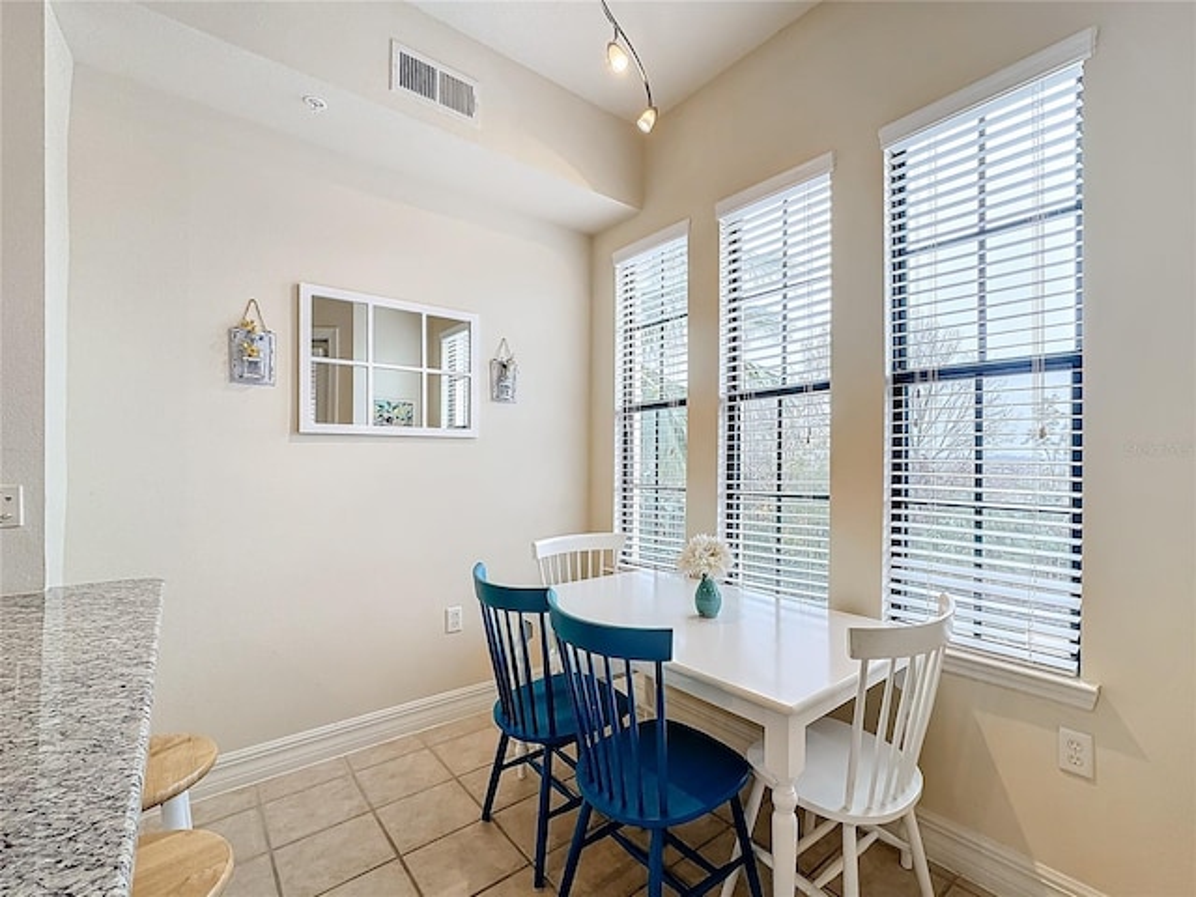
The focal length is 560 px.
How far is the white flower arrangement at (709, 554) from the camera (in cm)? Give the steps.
Endpoints: (678, 559), (734, 559)
Actual size ≈ 19.9 cm
Size in the image = 734 − 678 = 56 px
Distance = focal length × actual size / size in the image = 560 × 19.9 / 56 = 199.0 cm
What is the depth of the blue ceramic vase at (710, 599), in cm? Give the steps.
Endpoints: (707, 574), (707, 619)
Actual size ≈ 15.9 cm
Size in the image = 619 − 574 = 45 px
Distance = focal length × actual size / size in the image = 560 × 15.9 / 45 = 197.9 cm
